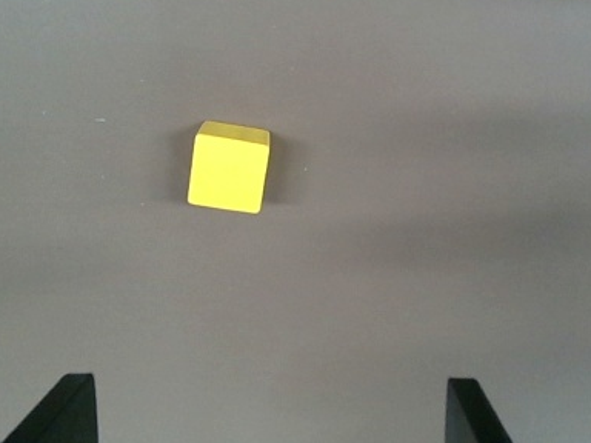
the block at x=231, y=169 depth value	39.6 cm
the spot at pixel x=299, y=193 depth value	45.4 cm
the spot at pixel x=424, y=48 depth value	41.9 cm
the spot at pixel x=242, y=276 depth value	47.7 cm
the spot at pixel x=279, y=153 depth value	44.3 cm
